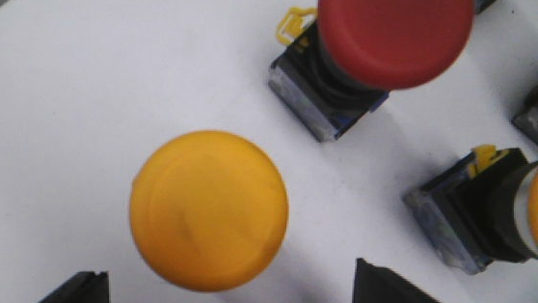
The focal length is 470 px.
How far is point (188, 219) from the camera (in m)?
0.110
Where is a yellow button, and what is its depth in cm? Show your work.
Position in the image: (208, 198)
Opposite edges: (209, 131), (209, 290)
Apparent size = 290 - 131 = 159 px
Physical size: about 3.8 cm
Distance = focal length * physical size / apparent size = 470 * 3.8 / 159 = 11.2 cm
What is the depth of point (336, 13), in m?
0.114
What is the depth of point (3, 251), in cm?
17.9
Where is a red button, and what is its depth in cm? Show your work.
Position in the image: (393, 33)
Opposite edges: (320, 35), (468, 35)
Apparent size = 468 - 320 = 148 px
Physical size: about 3.6 cm
Distance = focal length * physical size / apparent size = 470 * 3.6 / 148 = 11.4 cm
